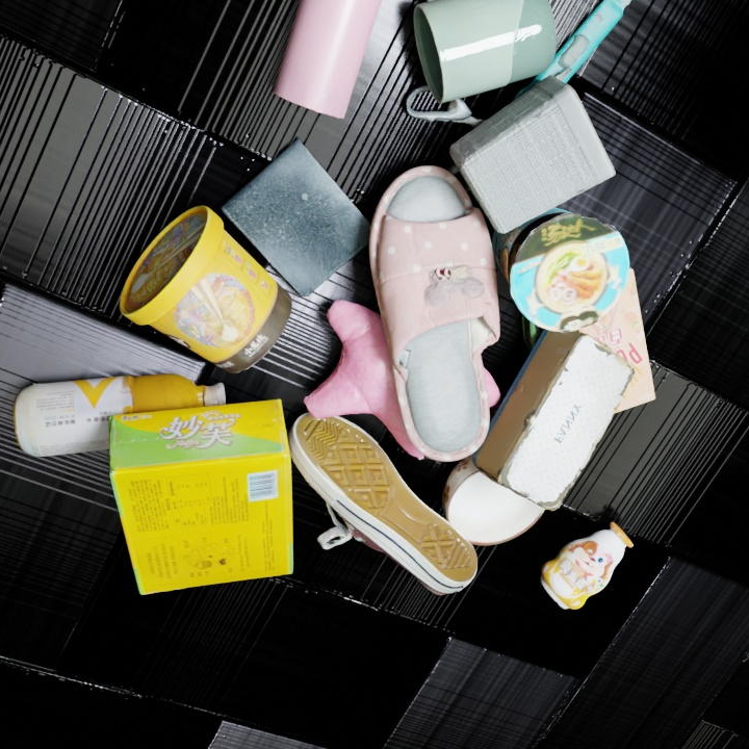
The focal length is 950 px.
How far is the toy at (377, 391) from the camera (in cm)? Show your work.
Opposite edges: (328, 321), (500, 392)
Actual span ≈ 18.3 cm
Apparent span = √((500 − 328)² + (392 − 321)²) = 186 px
Depth = focal length × actual span ÷ apparent span = 950 × 18.3 ÷ 186 = 93.5 cm
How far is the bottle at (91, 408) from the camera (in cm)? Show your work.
Opposite edges: (13, 421), (225, 403)
Actual span ≈ 20.1 cm
Apparent span = √((225 − 13)² + (421 − 403)²) = 213 px
Depth = focal length × actual span ÷ apparent span = 950 × 20.1 ÷ 213 = 89.6 cm
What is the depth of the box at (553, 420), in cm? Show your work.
Opposite edges: (596, 342), (510, 490)
Actual span ≈ 16.7 cm
Apparent span = √((596 − 510)² + (490 − 342)²) = 171 px
Depth = focal length × actual span ÷ apparent span = 950 × 16.7 ÷ 171 = 92.8 cm
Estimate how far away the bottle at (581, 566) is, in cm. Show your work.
Opposite edges: (549, 596), (625, 532)
Actual span ≈ 11.3 cm
Apparent span = √((625 − 549)² + (596 − 532)²) = 99 px
Depth = focal length × actual span ÷ apparent span = 950 × 11.3 ÷ 99 = 108.4 cm
